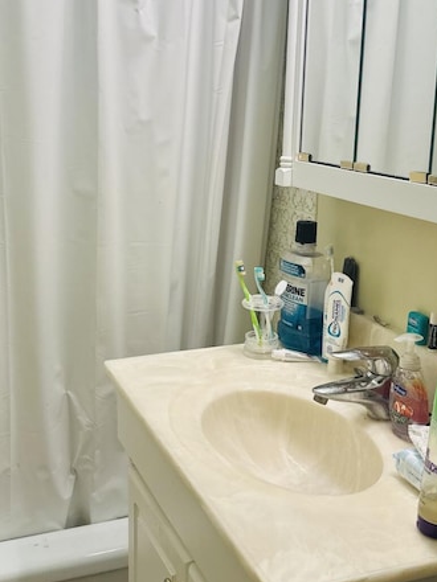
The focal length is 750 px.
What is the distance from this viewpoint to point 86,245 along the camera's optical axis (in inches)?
67.2

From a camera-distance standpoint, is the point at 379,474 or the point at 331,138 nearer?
the point at 379,474

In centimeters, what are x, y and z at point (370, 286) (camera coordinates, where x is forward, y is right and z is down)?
(148, 30, -1)

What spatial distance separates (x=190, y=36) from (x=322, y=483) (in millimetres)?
1010

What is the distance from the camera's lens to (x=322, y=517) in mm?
985

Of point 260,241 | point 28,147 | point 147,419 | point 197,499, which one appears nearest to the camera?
point 197,499

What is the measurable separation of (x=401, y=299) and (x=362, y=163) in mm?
262

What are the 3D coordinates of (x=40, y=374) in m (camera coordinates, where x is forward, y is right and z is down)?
(1.72, -0.41, 0.19)

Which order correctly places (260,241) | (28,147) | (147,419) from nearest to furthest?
1. (147,419)
2. (28,147)
3. (260,241)

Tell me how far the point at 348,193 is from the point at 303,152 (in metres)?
0.20

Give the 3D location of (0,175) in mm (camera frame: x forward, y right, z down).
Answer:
(1587, -473, -252)

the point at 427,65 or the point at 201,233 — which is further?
the point at 201,233

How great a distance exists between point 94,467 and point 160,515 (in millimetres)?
564

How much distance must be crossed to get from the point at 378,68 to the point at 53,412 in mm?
1053

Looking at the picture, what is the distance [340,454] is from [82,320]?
740 mm

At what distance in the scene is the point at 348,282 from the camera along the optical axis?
1421 millimetres

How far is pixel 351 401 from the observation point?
1.29 metres

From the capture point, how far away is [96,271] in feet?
5.63

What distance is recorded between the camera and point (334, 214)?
5.20ft

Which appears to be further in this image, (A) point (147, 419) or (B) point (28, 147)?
(B) point (28, 147)

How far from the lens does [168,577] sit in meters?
1.29

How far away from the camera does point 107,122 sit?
5.32 feet

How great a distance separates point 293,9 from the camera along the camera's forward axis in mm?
1497
